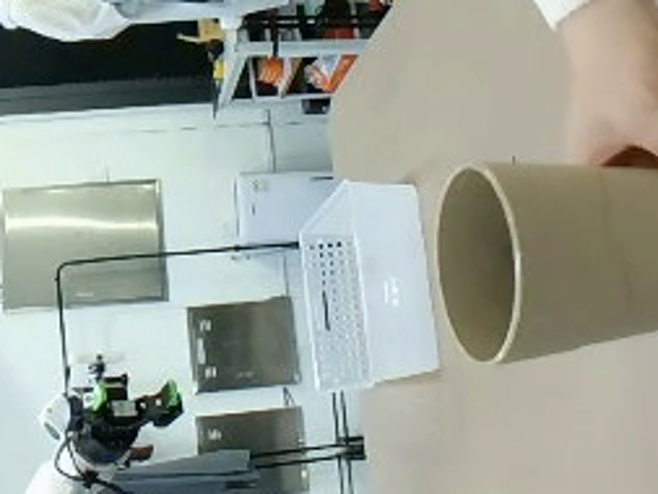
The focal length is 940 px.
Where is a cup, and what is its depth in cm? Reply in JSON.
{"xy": [620, 261], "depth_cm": 37.3}
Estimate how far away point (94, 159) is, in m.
4.298
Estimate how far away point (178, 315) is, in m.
4.269
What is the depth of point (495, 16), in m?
0.724
